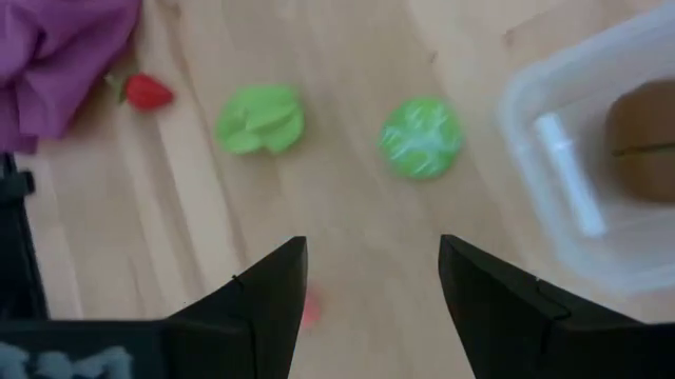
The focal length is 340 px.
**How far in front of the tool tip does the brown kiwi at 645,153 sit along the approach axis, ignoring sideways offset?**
67 mm

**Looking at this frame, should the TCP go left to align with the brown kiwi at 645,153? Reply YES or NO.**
NO

